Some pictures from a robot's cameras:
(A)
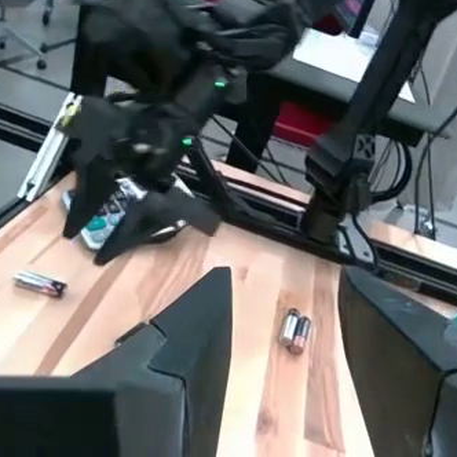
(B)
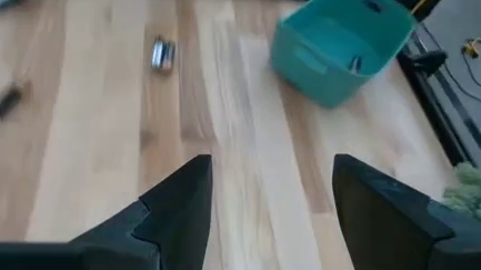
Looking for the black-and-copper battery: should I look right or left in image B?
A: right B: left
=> B
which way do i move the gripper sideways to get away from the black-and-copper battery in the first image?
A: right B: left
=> A
